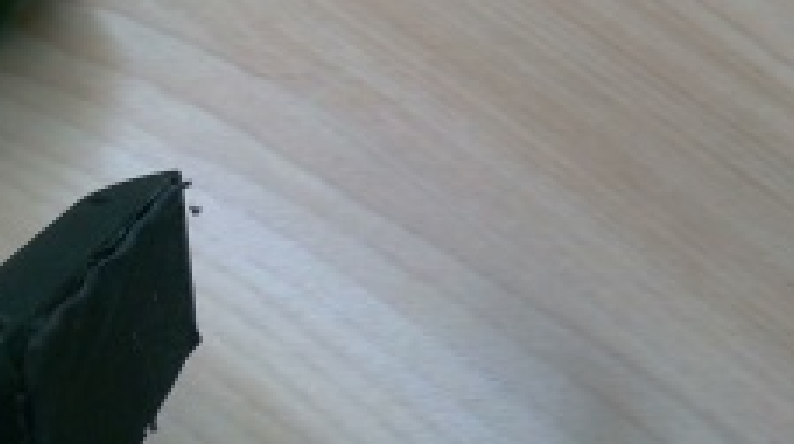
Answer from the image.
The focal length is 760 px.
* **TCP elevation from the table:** 5 centimeters
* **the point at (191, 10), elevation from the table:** 0 centimeters
